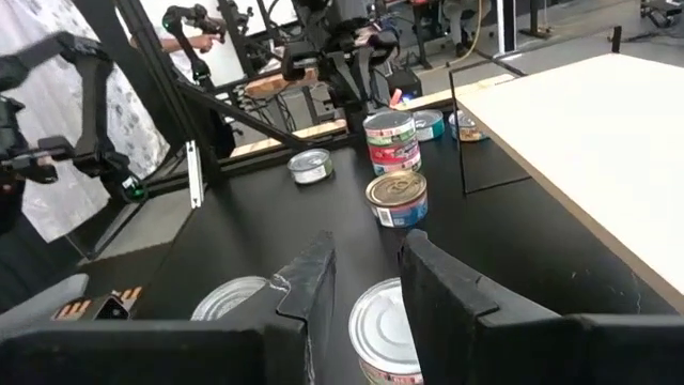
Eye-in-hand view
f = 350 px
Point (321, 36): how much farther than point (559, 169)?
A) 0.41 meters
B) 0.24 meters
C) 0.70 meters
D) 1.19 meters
B

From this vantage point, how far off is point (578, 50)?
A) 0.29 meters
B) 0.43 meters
B

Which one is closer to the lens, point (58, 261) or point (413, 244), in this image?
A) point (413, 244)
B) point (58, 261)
A

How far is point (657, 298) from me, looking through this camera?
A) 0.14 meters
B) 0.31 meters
B

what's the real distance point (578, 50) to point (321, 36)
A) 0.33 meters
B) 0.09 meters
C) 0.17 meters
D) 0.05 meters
A

